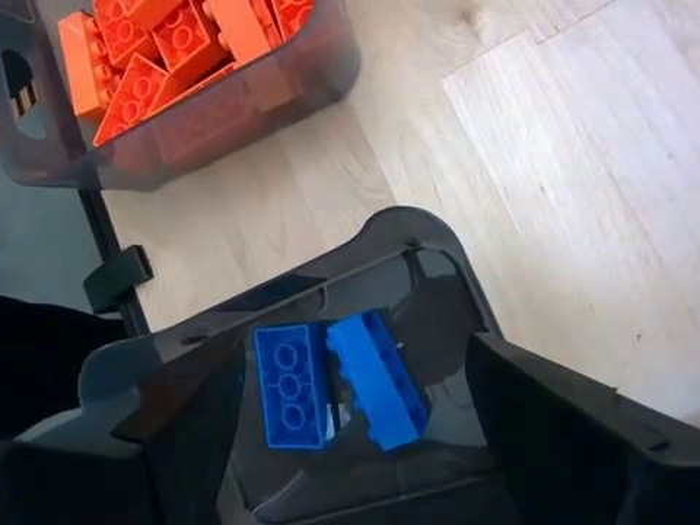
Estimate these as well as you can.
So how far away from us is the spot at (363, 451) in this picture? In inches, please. 10.2 in
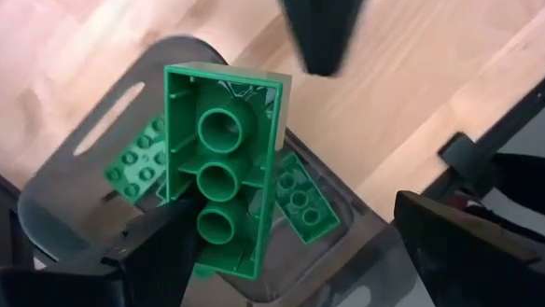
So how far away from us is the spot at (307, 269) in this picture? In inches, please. 10.1 in
